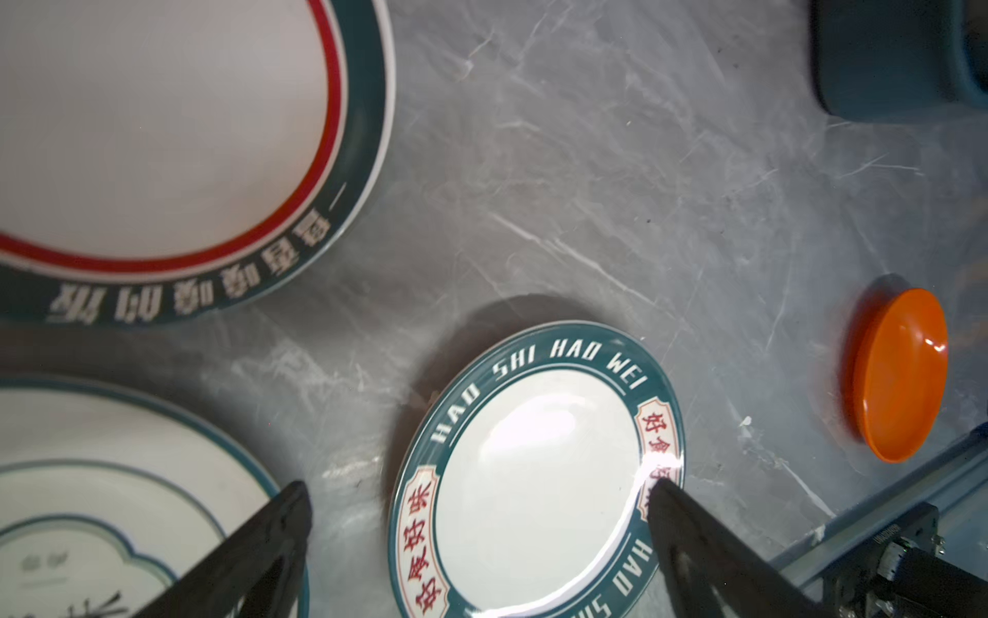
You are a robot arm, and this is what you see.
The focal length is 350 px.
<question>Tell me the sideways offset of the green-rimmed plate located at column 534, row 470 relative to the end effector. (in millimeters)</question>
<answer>32 mm to the right</answer>
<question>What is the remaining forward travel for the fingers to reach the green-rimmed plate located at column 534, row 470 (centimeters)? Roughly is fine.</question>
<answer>8 cm</answer>
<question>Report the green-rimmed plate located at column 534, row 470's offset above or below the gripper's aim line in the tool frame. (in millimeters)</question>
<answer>83 mm down</answer>
